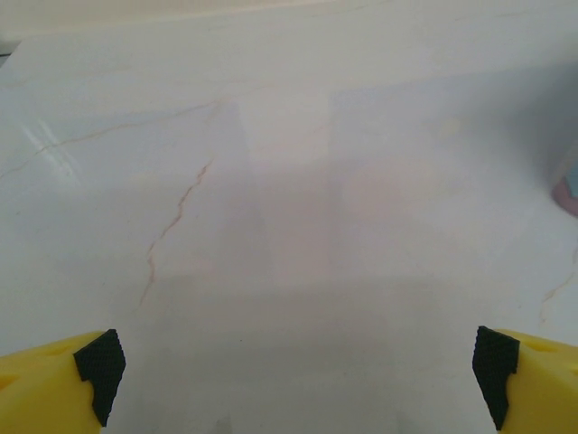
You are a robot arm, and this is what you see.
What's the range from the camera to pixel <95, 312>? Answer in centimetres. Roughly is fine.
It's roughly 17 centimetres from the lens.
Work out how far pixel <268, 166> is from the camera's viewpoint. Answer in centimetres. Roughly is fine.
I'd estimate 22 centimetres.
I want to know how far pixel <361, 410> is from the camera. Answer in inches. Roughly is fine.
I'd say 5 inches.
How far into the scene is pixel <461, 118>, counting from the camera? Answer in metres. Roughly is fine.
It's roughly 0.23 metres from the lens.
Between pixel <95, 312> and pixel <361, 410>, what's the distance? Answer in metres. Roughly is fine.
roughly 0.13 metres
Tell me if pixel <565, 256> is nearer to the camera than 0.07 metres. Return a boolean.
False
